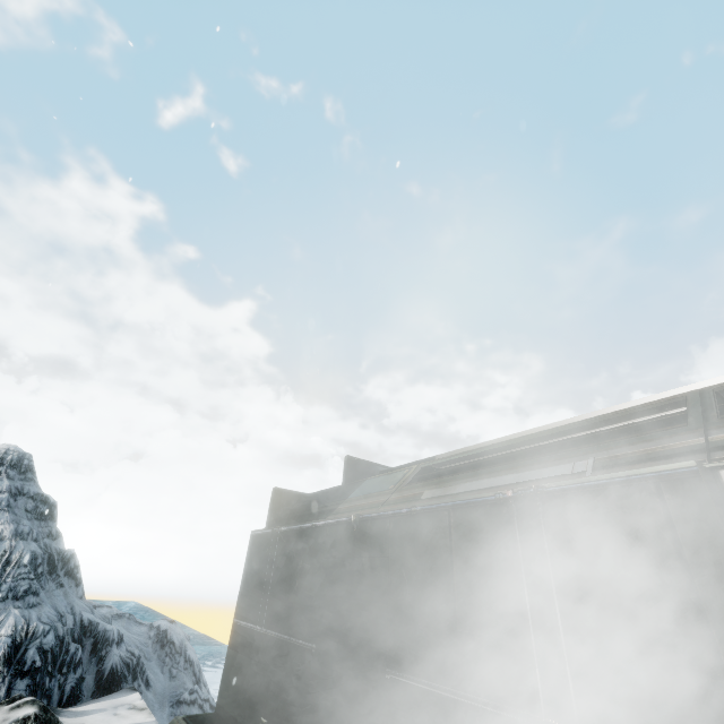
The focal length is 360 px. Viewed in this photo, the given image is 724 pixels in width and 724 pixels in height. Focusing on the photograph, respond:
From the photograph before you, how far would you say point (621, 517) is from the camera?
2.45 m

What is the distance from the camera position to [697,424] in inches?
112

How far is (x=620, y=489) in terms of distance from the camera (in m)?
2.51

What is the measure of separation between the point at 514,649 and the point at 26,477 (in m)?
12.1

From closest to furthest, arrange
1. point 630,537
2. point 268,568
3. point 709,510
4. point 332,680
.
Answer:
point 709,510 → point 630,537 → point 332,680 → point 268,568

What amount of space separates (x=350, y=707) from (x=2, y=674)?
21.6ft

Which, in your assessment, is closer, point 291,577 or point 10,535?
point 291,577

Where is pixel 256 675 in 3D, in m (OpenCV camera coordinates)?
(-1.55, 4.60, 5.30)

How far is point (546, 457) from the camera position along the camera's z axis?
12.1ft

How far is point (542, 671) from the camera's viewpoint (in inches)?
98.3

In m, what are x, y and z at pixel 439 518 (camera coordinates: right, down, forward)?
(0.78, 1.58, 3.66)

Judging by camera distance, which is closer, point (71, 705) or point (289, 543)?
point (289, 543)

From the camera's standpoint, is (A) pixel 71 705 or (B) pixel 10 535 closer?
(A) pixel 71 705

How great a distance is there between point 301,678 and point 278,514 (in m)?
3.41

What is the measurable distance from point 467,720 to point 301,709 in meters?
2.54

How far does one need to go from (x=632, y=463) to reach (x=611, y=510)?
589 millimetres

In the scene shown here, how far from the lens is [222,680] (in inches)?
239

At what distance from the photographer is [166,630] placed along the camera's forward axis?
10.3 meters

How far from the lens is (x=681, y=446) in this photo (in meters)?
2.72

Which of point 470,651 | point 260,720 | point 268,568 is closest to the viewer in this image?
point 470,651

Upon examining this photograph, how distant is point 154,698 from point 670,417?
11.5m

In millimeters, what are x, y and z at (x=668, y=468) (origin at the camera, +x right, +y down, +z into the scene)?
(1980, 692, 2342)

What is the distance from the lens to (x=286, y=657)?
16.0 ft
